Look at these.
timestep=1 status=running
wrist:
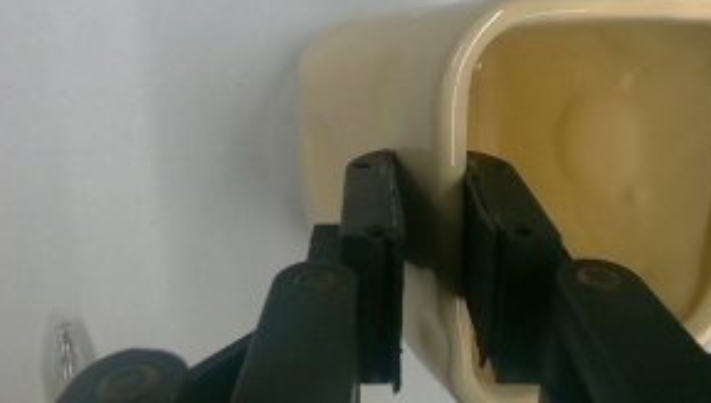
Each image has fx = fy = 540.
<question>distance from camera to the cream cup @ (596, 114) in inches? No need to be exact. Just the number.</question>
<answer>6</answer>
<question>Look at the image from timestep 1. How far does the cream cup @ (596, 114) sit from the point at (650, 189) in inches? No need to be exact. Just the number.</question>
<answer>1</answer>
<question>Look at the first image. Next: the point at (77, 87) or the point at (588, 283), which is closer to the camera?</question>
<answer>point at (588, 283)</answer>
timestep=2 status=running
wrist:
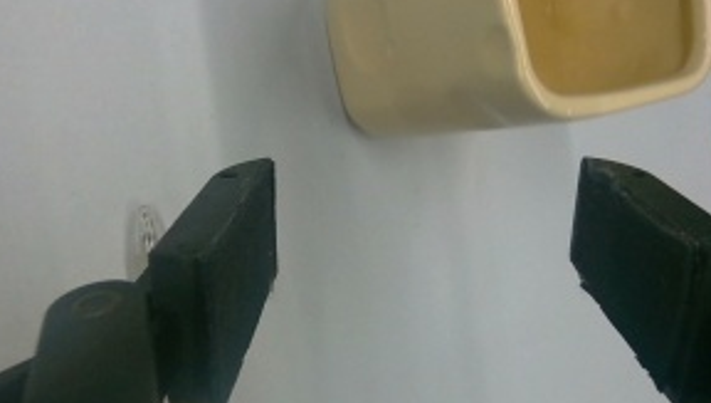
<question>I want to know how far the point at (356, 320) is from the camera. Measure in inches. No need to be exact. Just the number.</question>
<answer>9</answer>
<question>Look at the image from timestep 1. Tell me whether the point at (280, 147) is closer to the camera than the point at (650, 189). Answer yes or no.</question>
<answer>No.</answer>
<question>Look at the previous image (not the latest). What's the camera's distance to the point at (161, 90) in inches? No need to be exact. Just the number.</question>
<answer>7</answer>
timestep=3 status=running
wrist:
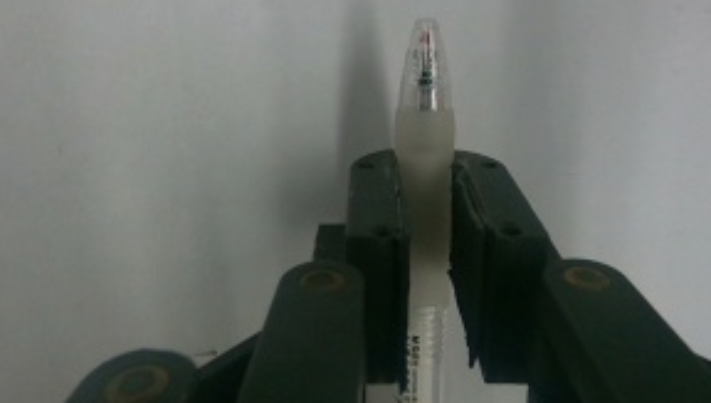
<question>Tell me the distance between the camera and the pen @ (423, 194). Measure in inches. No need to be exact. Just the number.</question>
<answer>4</answer>
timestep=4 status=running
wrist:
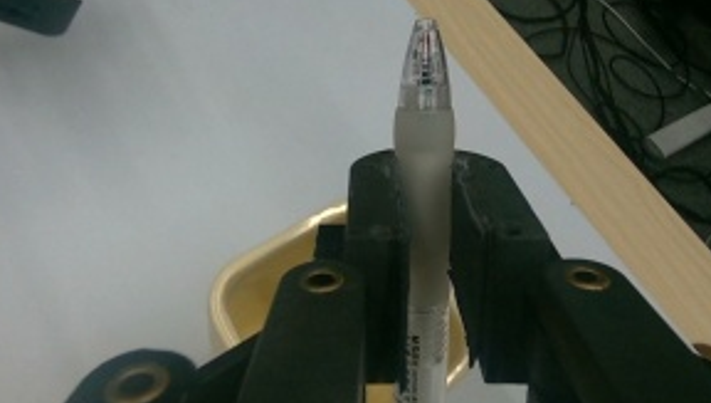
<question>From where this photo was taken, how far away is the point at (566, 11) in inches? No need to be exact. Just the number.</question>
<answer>63</answer>
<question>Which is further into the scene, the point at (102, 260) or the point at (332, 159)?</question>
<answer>point at (332, 159)</answer>
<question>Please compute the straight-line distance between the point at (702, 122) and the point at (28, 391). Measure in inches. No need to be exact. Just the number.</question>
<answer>66</answer>
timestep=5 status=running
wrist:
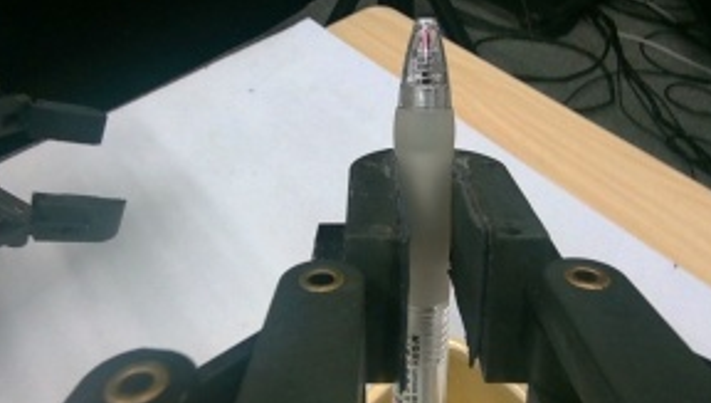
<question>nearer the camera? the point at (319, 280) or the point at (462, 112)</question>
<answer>point at (319, 280)</answer>
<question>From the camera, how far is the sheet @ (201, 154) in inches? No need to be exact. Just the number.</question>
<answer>17</answer>
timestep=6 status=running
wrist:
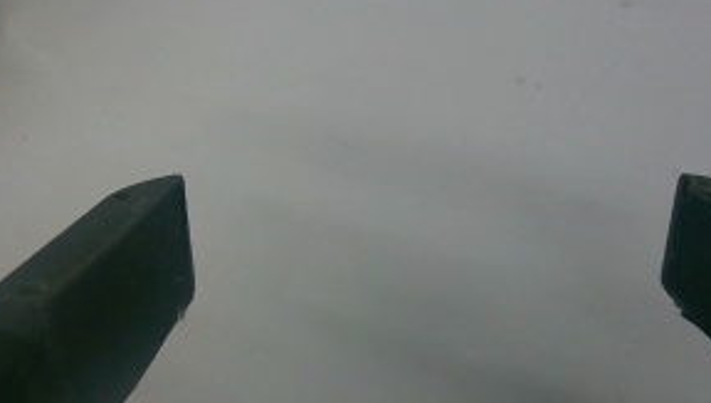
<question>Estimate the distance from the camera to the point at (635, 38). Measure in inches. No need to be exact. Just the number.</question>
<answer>7</answer>
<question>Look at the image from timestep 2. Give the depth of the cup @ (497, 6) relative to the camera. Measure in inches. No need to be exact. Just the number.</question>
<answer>5</answer>
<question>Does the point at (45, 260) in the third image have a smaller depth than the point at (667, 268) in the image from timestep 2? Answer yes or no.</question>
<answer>No.</answer>
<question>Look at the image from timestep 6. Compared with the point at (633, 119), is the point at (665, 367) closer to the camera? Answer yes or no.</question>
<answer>Yes.</answer>
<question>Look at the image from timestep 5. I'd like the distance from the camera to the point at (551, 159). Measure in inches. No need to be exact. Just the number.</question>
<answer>17</answer>
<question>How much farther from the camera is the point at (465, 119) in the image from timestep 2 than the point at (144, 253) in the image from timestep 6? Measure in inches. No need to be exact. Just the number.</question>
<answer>3</answer>
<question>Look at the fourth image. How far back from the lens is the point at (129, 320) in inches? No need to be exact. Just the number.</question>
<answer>11</answer>
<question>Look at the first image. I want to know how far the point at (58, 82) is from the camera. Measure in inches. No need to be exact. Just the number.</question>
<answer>6</answer>
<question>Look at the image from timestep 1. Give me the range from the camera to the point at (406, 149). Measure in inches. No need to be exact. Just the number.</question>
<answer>4</answer>
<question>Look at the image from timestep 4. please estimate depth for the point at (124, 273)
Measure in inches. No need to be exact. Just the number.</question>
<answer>12</answer>
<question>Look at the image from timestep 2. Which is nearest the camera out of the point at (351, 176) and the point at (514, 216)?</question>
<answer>point at (351, 176)</answer>
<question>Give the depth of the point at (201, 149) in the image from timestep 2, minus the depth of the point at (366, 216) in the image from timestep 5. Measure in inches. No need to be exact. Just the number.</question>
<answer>5</answer>
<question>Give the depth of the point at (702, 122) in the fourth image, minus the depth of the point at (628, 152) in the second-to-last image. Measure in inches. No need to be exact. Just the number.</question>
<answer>40</answer>
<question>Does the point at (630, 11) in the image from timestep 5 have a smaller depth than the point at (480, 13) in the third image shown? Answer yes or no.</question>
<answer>No.</answer>
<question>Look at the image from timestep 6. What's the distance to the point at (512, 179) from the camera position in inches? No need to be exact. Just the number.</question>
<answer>6</answer>
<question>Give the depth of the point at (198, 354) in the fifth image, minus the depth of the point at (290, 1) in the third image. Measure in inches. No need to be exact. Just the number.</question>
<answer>9</answer>
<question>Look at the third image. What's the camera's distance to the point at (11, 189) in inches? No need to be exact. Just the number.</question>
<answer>4</answer>
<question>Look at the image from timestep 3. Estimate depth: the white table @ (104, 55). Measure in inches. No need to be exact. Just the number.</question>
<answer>4</answer>
